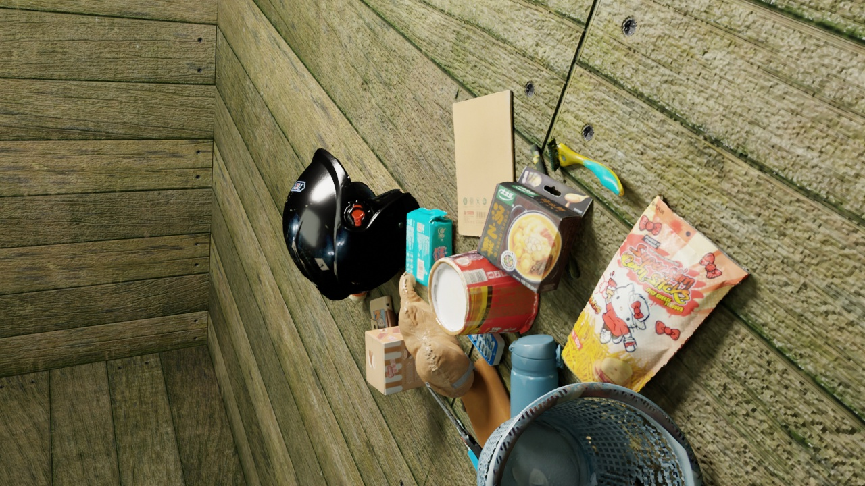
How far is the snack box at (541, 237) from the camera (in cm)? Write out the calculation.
Endpoints: (551, 177), (510, 275)
Physical size ≈ 13.3 cm
Apparent size = sqrt((551 - 510)^2 + (275 - 177)^2) = 106 px
Focal length ≈ 620 px
Depth = focal length * physical size / apparent size = 620 * 13.3 / 106 = 77.8 cm
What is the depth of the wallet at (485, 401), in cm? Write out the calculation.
Endpoints: (481, 357), (481, 446)
Physical size ≈ 13.6 cm
Apparent size = 446 - 357 = 89 px
Depth = focal length * physical size / apparent size = 620 * 13.6 / 89 = 94.7 cm
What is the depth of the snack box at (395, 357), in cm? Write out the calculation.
Endpoints: (381, 328), (396, 393)
Physical size ≈ 11.5 cm
Apparent size = sqrt((396 - 381)^2 + (393 - 328)^2) = 67 px
Depth = focal length * physical size / apparent size = 620 * 11.5 / 67 = 106.4 cm
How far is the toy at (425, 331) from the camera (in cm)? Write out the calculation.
Endpoints: (399, 281), (468, 391)
Physical size ≈ 20.5 cm
Apparent size = sqrt((468 - 399)^2 + (391 - 281)^2) = 130 px
Depth = focal length * physical size / apparent size = 620 * 20.5 / 130 = 97.8 cm
